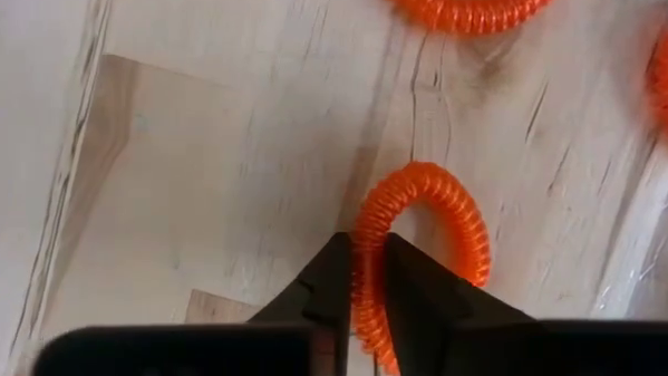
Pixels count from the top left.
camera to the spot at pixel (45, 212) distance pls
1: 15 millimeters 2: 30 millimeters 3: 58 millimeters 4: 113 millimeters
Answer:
4
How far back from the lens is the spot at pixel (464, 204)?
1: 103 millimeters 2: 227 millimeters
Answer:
1
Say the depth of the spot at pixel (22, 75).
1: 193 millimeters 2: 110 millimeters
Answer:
2
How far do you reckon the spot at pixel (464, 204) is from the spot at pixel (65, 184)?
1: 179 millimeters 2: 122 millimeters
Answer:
2
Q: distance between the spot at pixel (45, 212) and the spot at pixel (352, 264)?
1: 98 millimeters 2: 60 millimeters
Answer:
1
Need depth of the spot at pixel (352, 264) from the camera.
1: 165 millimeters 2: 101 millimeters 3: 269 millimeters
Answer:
2
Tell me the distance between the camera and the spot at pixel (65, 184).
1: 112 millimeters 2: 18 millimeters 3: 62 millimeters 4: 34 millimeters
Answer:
1
